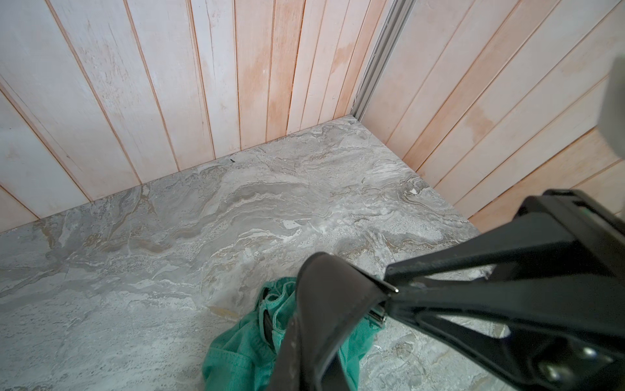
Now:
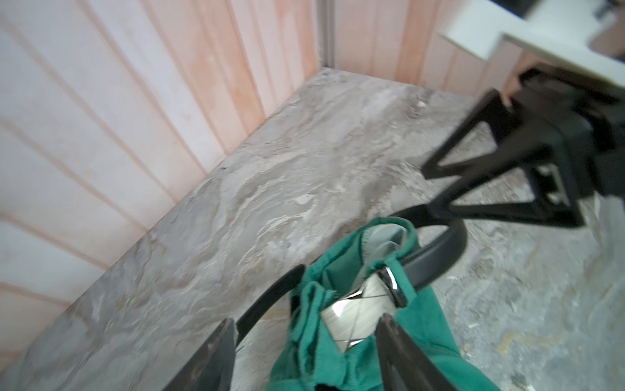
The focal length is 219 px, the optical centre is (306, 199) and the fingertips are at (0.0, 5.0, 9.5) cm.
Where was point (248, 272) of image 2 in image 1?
[218, 266]
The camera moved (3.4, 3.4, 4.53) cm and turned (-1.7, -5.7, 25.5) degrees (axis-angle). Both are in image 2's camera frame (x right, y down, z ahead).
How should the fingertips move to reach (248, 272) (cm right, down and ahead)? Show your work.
Same point in image 1: (218, 266)
Lens distortion: small, but non-square pixels can throw off triangulation
Estimated depth ≈ 33.0 cm
Right of the camera ≈ -8.8 cm
Down from the camera ≈ 10.3 cm
From the fingertips = (right, down, depth) - fingertips = (-8.8, 10.3, 33.0) - (0.0, 5.0, 9.5) = (-8.8, 5.3, 23.5) cm
Between the fingers? no
